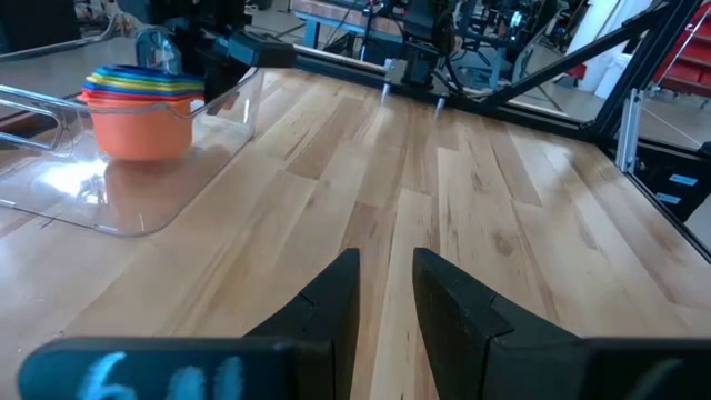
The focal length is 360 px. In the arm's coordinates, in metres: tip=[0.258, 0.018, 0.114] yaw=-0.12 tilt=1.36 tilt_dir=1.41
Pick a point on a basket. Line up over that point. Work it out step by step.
Basket: at (67, 189)
Going straight down, the gripper lands: below the picture
Error right in the picture: about -0.236 m
Error up in the picture: about 0.175 m
Picture right, in the arm's axes = (cos(yaw), sin(yaw)) = (cos(-0.12), sin(-0.12)) = (0.993, -0.120)
Picture up, in the arm's axes = (-sin(yaw), cos(yaw)) = (0.120, 0.993)
Move = error right * picture right + error up * picture up = -0.236 * (0.993, -0.120) + 0.175 * (0.120, 0.993) = (-0.213, 0.202) m
Goal = tip + move = (0.258, 0.018) + (-0.213, 0.202) = (0.045, 0.220) m
Distance to move = sqrt((-0.213)^2 + 0.202^2) = 0.294 m
Lined up before moving (within 0.02 m)? 0.294 >= 0.02, so no
